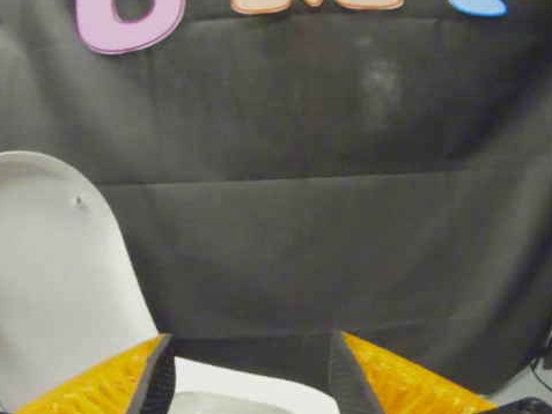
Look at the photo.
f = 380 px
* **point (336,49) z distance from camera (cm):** 63.3
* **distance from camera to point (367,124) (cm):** 66.9
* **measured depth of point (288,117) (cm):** 67.5
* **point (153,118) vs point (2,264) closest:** point (2,264)
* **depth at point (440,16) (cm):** 60.8
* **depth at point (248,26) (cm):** 62.9
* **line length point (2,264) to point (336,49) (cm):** 66.2
